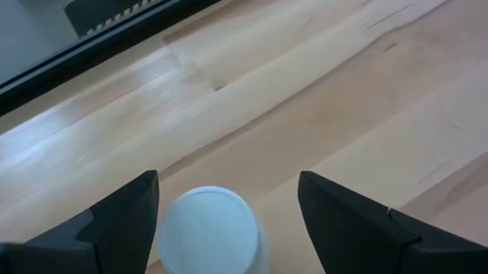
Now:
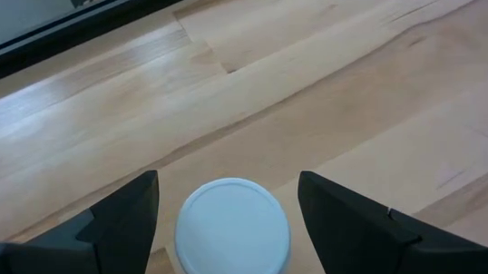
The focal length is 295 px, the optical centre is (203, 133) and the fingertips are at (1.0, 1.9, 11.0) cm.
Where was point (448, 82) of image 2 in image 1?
[425, 81]
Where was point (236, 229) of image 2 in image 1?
[210, 232]
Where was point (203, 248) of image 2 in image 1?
[181, 250]
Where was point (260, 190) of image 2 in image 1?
[236, 197]
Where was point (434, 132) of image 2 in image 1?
[415, 130]
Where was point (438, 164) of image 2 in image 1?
[420, 160]
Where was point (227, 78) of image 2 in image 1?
[216, 95]
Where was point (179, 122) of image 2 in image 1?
[173, 140]
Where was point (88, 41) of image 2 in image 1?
[88, 70]
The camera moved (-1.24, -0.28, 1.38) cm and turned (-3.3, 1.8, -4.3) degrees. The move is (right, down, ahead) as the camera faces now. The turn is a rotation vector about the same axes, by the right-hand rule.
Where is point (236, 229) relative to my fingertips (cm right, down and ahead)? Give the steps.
In image 1: (210, 232)
Lens distortion: small
Corrected for the turn = (210, 232) rotated by (3.3, -1.8, 4.3) degrees = (194, 213)
Disparity in x = 194 - 236 = -42 px
Pixels from centre = 194 - 203 = -9 px
Depth = (focal length * move right - pixels from centre * move ahead) / disparity = (295 * (-1.24) - (-9) * 1.38) / (-42) = (-365.8 - (-12.42)) / (-42) = -353.38 / (-42) = 8.4 cm
Right of the camera = (x - centre x) * depth / focal length = (236 - 203) * 8.4 / 295 = 0.9 cm
Down from the camera = (y - centre y) * depth / focal length = (229 - 133) * 8.4 / 295 = 2.7 cm
Offset = (right, down, depth) - fingertips = (0.9, 2.7, 8.4) - (1.0, 1.9, 11.0) = (-0.1, 0.8, -2.6) cm
Would closing now pinch that exact spot? maybe
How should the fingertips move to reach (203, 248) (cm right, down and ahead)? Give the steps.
In image 1: (181, 250)
Lens distortion: small
Corrected for the turn = (181, 250) rotated by (3.3, -1.8, 4.3) degrees = (164, 229)
Disparity in x = 164 - 203 = -39 px
Pixels from centre = 164 - 203 = -39 px
Depth = (focal length * move right - pixels from centre * move ahead) / disparity = (295 * (-1.24) - (-39) * 1.38) / (-39) = (-365.8 - (-53.82)) / (-39) = -311.98 / (-39) = 8.0 cm
Right of the camera = (x - centre x) * depth / focal length = (203 - 203) * 8.0 / 295 = 0.0 cm
Down from the camera = (y - centre y) * depth / focal length = (248 - 133) * 8.0 / 295 = 3.1 cm
Offset = (right, down, depth) - fingertips = (0.0, 3.1, 8.0) - (1.0, 1.9, 11.0) = (-1.0, 1.2, -3.0) cm
Would closing now pinch that exact spot? maybe
